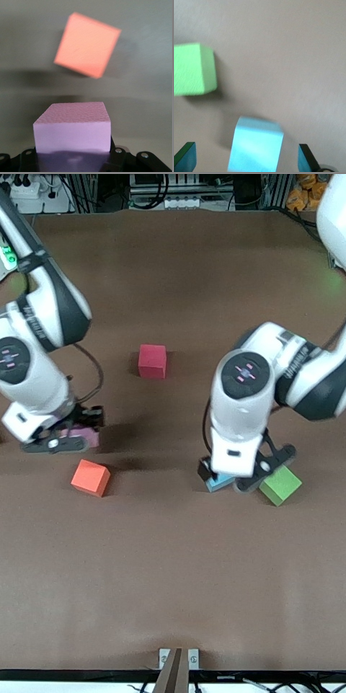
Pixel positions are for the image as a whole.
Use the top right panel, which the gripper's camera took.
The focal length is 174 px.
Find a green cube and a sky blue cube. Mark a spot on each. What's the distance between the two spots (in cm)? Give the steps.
Green cube: at (183, 70), depth ≈ 21.0 cm
Sky blue cube: at (255, 147), depth ≈ 21.6 cm
Gap in the image plane ≈ 13.0 cm
Depth gap = 21.6 - 21.0 = 0.6 cm
Total distance = √(gap in the image plane² + depth gap²) = √(13.0² + 0.6²) = 13.0 cm
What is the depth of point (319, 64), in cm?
27.2
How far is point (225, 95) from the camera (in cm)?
27.1
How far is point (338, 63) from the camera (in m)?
0.272
